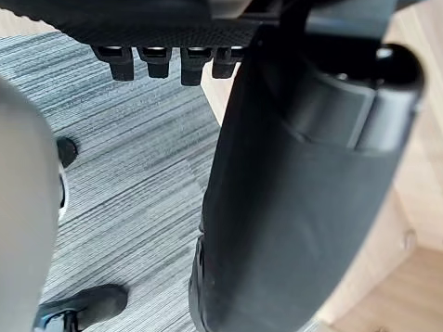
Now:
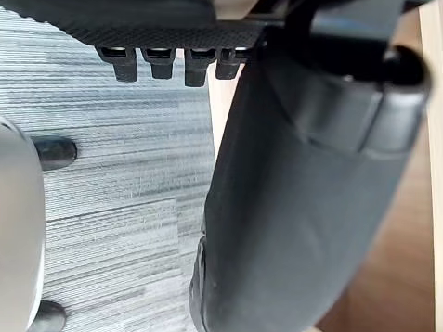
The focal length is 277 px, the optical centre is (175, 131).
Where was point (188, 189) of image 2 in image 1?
[195, 146]
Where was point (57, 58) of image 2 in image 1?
[24, 69]
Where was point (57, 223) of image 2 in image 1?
[85, 216]
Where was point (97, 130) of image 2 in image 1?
[87, 122]
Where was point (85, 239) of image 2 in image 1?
[116, 222]
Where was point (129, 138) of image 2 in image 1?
[120, 118]
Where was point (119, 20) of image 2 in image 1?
on the gripper
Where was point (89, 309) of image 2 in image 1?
[145, 279]
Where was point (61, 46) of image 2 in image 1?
[22, 57]
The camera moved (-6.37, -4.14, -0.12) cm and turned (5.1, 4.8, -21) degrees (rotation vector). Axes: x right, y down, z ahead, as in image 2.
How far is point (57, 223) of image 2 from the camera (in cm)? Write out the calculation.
Same point in image 1: (85, 216)
Lens distortion: small
Without the rotation = (85, 216) rotated by (-5.1, -4.8, 21) degrees = (25, 202)
Disparity in x = 25 − 57 = -32 px
Pixels from centre = 25 − 175 = -150 px
Depth = (focal length × move right − pixels from centre × move ahead) / disparity = (277 × (-6.37) − (-150) × (-0.12)) / (-32) = (-1764.49 − 18) / (-32) = -1782.49 / (-32) = 55.7 cm
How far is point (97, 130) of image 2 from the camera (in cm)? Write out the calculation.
Same point in image 1: (87, 122)
Lens distortion: small
Without the rotation = (87, 122) rotated by (-5.1, -4.8, 21) degrees = (67, 110)
Disparity in x = 67 − 97 = -30 px
Pixels from centre = 67 − 175 = -108 px
Depth = (focal length × move right − pixels from centre × move ahead) / disparity = (277 × (-6.37) − (-108) × (-0.12)) / (-30) = (-1764.49 − 12.96) / (-30) = -1777.45 / (-30) = 59.2 cm
